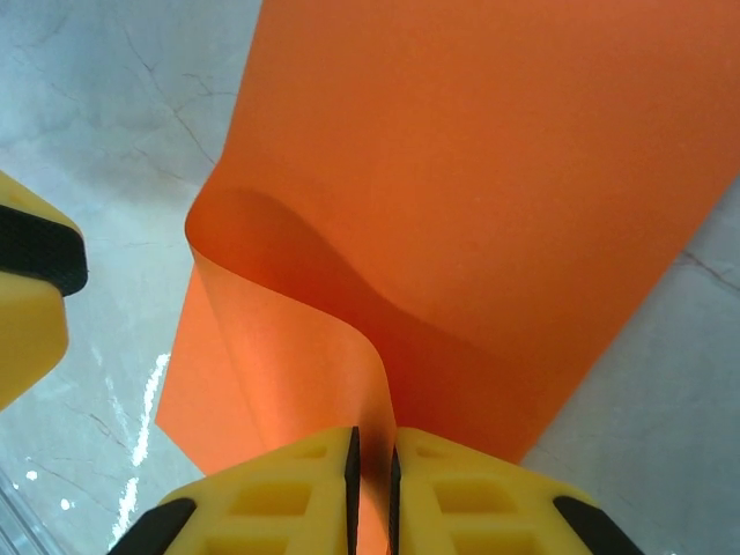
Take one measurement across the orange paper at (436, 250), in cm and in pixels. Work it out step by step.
Physical size ≈ 10.7 cm
Edges: (193, 250), (679, 250)
Size in the image = 679 - 193 = 486 px
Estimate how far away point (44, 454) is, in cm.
20.7
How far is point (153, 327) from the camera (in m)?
0.144
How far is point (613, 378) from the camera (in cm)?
7.7
